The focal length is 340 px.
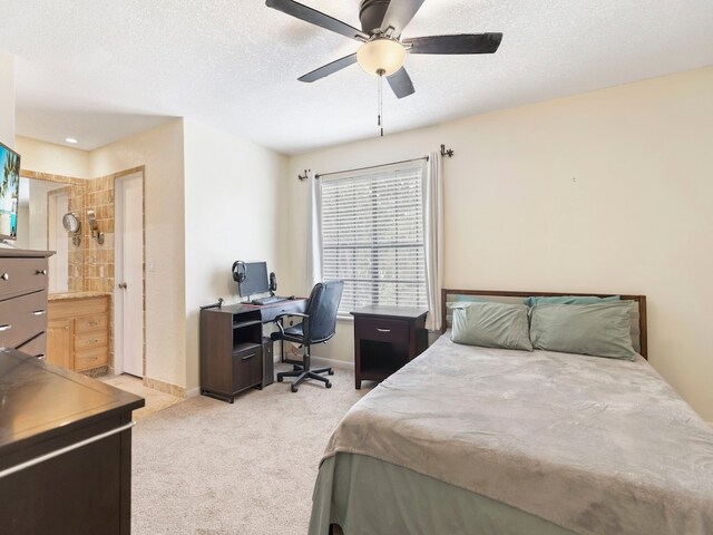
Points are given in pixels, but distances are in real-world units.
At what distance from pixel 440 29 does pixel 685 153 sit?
6.82 ft

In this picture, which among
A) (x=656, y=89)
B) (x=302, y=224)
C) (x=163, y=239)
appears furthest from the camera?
(x=302, y=224)

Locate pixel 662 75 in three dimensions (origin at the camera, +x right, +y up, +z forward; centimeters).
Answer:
(230, 144, 258)

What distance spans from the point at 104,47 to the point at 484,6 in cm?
227

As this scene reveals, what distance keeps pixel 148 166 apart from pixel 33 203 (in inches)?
74.5

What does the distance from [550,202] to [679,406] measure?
1879 mm

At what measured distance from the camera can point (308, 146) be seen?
408cm

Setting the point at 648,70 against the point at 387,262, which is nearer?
the point at 648,70

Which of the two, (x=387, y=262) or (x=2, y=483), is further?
(x=387, y=262)

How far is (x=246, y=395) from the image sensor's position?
323 cm

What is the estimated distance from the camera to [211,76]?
8.15ft

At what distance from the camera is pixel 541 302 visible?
2.78 metres

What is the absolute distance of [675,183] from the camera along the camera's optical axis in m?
2.56

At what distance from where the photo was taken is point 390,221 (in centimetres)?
378

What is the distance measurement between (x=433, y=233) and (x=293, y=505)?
2.51m

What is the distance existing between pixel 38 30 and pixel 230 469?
2.80 meters

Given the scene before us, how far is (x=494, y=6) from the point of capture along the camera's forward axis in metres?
1.84

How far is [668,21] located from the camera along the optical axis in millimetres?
1965

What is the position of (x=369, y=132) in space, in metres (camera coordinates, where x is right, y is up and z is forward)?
(0.14, 1.43, 3.63)

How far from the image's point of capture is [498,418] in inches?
56.3

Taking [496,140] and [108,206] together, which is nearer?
[496,140]

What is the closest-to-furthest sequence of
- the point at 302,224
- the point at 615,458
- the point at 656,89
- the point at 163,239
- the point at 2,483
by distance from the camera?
the point at 2,483 < the point at 615,458 < the point at 656,89 < the point at 163,239 < the point at 302,224

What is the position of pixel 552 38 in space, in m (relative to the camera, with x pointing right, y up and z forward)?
(1.19, 1.40, 2.09)
